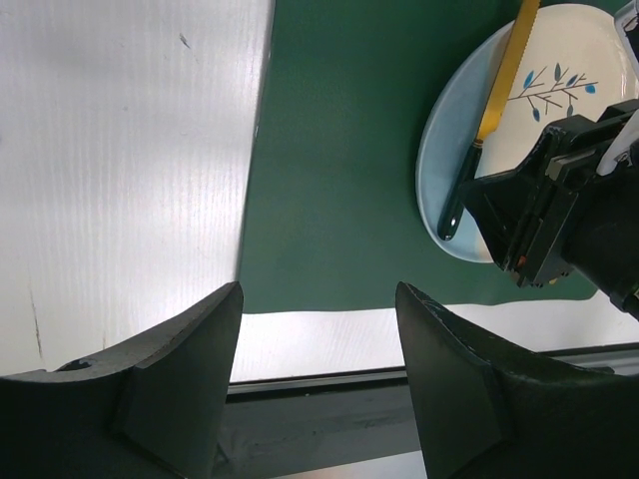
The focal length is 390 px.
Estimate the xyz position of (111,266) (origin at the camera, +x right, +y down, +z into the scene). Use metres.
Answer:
(-0.142, 0.014, 0.263)

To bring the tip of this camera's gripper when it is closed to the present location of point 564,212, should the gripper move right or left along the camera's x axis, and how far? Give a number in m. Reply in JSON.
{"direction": "right", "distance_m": 0.117}

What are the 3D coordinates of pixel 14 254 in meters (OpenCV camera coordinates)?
(-0.190, 0.006, 0.239)

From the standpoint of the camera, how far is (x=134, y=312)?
0.936ft

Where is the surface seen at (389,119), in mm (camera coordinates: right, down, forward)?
(47, -88, 273)

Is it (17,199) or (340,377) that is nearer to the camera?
(17,199)

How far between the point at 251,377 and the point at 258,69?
25.9cm

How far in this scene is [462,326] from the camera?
0.10 metres

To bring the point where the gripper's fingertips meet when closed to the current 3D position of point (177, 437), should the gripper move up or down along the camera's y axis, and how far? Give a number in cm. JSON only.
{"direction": "down", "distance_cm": 2.5}

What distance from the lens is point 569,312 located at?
18.85 inches

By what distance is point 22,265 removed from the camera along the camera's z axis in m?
0.24

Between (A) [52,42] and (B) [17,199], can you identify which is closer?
(A) [52,42]

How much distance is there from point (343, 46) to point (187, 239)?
6.40 inches

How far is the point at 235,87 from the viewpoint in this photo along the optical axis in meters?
0.23

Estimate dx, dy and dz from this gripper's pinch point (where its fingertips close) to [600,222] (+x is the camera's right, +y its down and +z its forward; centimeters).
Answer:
(13.2, -2.8, 3.2)

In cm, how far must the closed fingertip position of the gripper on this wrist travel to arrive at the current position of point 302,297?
18.1

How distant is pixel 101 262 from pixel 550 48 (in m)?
0.35

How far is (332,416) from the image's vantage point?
1.382ft

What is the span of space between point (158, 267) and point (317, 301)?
0.13 meters

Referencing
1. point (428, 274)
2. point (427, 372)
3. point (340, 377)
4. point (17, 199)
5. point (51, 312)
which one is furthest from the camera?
point (340, 377)

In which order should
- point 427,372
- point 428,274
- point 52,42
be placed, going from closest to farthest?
point 427,372 < point 52,42 < point 428,274

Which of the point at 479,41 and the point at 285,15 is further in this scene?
the point at 479,41

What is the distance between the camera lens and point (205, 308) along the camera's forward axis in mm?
113

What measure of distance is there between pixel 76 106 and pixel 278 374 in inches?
10.56

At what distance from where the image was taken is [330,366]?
38.6 centimetres

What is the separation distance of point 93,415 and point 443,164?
11.30 inches

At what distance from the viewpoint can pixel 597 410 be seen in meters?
0.04
